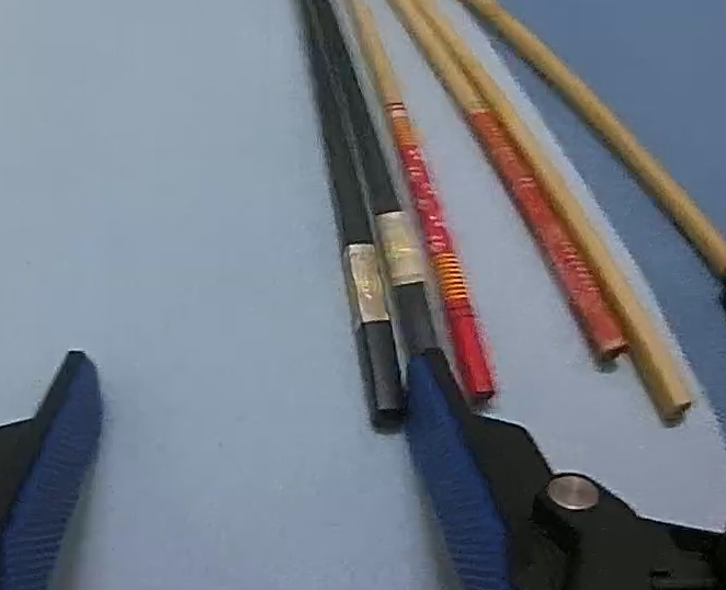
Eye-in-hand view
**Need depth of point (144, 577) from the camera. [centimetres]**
10.4 centimetres or so.

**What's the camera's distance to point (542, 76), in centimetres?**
20.8 centimetres, roughly.

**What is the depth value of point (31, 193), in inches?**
About 5.8 inches from the camera.

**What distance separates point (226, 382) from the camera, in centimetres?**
Roughly 12.9 centimetres from the viewpoint.

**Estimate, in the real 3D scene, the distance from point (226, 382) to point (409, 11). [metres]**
I'd say 0.148 metres.

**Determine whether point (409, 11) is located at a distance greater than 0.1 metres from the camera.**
Yes.

